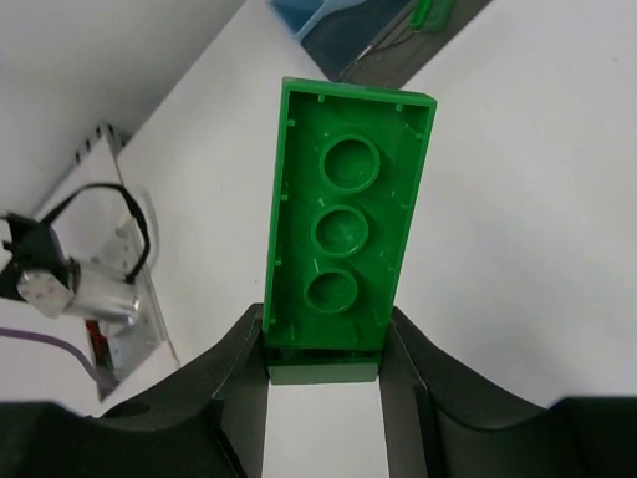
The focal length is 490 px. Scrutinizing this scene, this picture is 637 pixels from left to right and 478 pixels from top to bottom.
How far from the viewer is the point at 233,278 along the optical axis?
0.524 meters

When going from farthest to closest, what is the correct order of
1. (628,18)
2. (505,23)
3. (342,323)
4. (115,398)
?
1. (115,398)
2. (505,23)
3. (628,18)
4. (342,323)

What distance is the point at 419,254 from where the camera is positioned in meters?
0.401

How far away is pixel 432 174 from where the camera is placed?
41.7 cm

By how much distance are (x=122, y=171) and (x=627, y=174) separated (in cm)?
65.1

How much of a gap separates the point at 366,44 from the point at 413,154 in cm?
43.8

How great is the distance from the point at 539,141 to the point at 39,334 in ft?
2.303

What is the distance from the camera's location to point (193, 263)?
57.1cm

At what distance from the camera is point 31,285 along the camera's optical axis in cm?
50.0

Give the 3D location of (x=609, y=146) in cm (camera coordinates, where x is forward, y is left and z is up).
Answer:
(33.9, -20.6, 6.6)

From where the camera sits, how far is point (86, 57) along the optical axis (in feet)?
2.440

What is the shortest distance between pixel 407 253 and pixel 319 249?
305mm

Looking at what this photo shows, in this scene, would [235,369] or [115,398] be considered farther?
[115,398]

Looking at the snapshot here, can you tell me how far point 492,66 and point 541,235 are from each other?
6.31 inches

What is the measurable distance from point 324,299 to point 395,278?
1.8 cm

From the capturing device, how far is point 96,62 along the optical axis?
756mm

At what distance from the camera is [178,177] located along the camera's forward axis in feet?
2.104

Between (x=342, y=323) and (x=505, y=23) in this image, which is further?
(x=505, y=23)

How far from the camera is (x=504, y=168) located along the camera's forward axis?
38.0cm

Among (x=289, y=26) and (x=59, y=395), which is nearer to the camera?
(x=289, y=26)

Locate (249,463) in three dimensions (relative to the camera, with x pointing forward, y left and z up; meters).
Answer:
(0.100, 0.014, -0.046)

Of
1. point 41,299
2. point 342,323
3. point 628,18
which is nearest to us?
point 342,323

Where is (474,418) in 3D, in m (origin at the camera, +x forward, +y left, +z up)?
(0.065, -0.021, -0.024)
